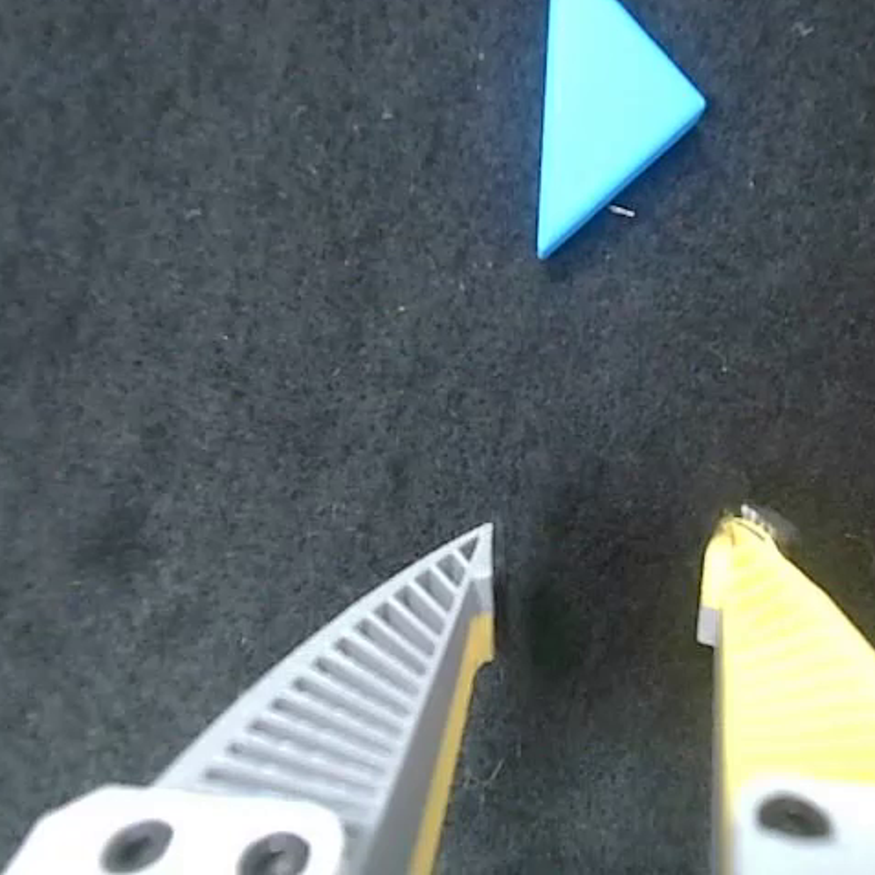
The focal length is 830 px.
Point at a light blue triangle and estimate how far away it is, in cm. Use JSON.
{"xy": [604, 112], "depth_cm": 13.1}
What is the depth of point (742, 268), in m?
0.137
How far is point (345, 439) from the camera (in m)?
0.140
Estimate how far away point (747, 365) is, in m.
0.137
